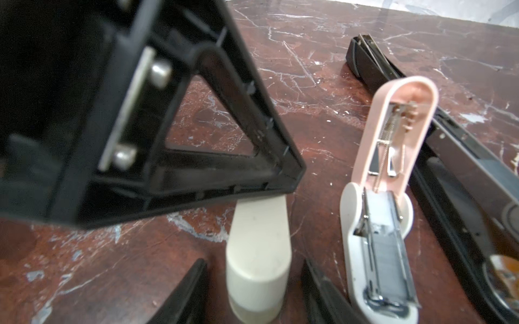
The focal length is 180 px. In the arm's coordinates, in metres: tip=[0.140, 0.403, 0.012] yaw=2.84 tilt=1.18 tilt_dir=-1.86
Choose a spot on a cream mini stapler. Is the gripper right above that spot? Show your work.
Cream mini stapler: at (258, 246)
Spot straight below the gripper: (250, 267)
Gap right in the picture ≈ 0.004 m
Gap up in the picture ≈ -0.001 m
Picture right, in the arm's axes = (cos(yaw), sin(yaw)) = (cos(2.84), sin(2.84)) = (-0.955, 0.297)
Picture up, in the arm's axes = (-sin(yaw), cos(yaw)) = (-0.297, -0.955)
Move = gap right * picture right + gap up * picture up = 0.004 * (-0.955, 0.297) + (-0.001) * (-0.297, -0.955) = (-0.004, 0.002) m
Goal = tip + move = (0.140, 0.403) + (-0.004, 0.002) = (0.136, 0.405) m
Distance to move = sqrt((-0.004)^2 + 0.002^2) = 0.004 m
Lined up (within 0.02 m)? 0.004 < 0.02, so yes
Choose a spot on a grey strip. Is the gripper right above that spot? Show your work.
Grey strip: at (388, 252)
Spot straight below the gripper: (250, 267)
Gap right in the picture ≈ 0.067 m
Gap up in the picture ≈ 0.003 m
Picture right, in the arm's axes = (cos(yaw), sin(yaw)) = (cos(2.84), sin(2.84)) = (-0.955, 0.297)
Picture up, in the arm's axes = (-sin(yaw), cos(yaw)) = (-0.297, -0.955)
Move = gap right * picture right + gap up * picture up = 0.067 * (-0.955, 0.297) + 0.003 * (-0.297, -0.955) = (-0.065, 0.017) m
Goal = tip + move = (0.140, 0.403) + (-0.065, 0.017) = (0.075, 0.420) m
Distance to move = sqrt((-0.065)^2 + 0.017^2) = 0.067 m
Lined up (within 0.02 m)? 0.067 >= 0.02, so no
